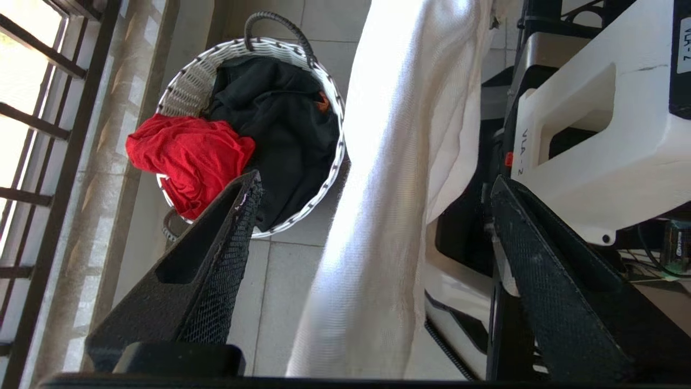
distance camera point (213, 94)
Answer in mm. A rough figure will do. Don't use digits.
=> seven hundred eighteen millimetres
Quick check: how far is point (119, 21) from the dark railing at (49, 178), in mm? A rough figure will do. Don't use digits.
=> three hundred eighty-eight millimetres
Is the dark railing at (49, 178) nearer the camera than point (119, 21), or is it the reverse?
=> the dark railing at (49, 178)
Please compute the straight-line distance between point (616, 168) and point (280, 84). Answer in mm. A rough figure will do. Don't use digits.
=> five hundred seventy-one millimetres
Is the distance from the camera to point (73, 50) smaller than the distance from the camera to point (591, 191)?
=> no
Estimate the distance between the camera and point (616, 168). Answer in mm. A rough figure will do. Don't use digits.
=> two hundred seventy-five millimetres
Estimate the distance between the camera and point (79, 327). Answer in mm. A rough figure will do. Don't use digits.
=> six hundred eighty-nine millimetres
Would point (280, 84) be more than 530 millimetres from the camera in this shot?
=> yes
